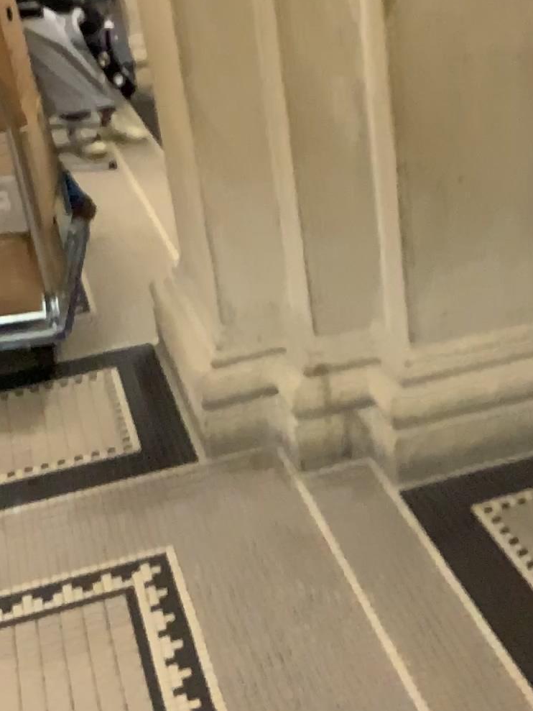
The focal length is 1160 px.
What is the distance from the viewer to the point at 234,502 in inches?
102

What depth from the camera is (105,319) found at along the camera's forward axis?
3582mm

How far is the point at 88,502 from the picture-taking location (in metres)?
2.67

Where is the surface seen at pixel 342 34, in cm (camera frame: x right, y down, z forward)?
(16, -66, 235)

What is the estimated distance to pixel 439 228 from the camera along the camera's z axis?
246 centimetres

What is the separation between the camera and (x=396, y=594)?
2248mm

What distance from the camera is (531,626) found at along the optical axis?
2.11 m

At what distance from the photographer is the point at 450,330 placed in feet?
8.45

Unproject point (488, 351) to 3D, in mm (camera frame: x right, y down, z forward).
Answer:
(495, -8, 2573)

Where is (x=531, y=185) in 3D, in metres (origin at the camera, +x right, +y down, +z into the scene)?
(0.57, -0.37, 2.46)

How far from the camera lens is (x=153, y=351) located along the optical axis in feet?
10.9

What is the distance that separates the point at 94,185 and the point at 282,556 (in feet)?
6.11

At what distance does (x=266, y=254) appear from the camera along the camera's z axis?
265 cm
